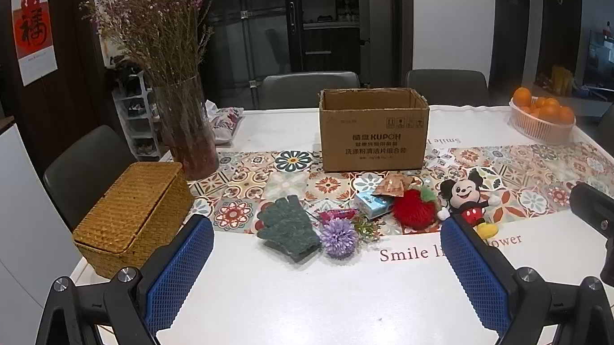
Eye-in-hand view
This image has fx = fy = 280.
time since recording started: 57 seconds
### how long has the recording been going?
57 seconds

### hey which is further back, the Mickey Mouse plush seen at (468, 202) or the woven lidded basket seen at (132, 219)
the Mickey Mouse plush

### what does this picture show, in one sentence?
it shows a gripper's view of a dining table with a cardboard box, a wicker basket, a mickey mouse plush, flowers and a basket of orange fruit on it.

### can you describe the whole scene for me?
a white dining table with a colorful patterned strip across it holds an open cardboard box, a lidded wicker basket, a mickey mouse plush and a cluster of small items including a purple flower. a tall vase of dried flowers stands on the left and a basket of orange fruit sits at the back right. dark chairs are around the table, and gripper fingers with blue pads show at the bottom.

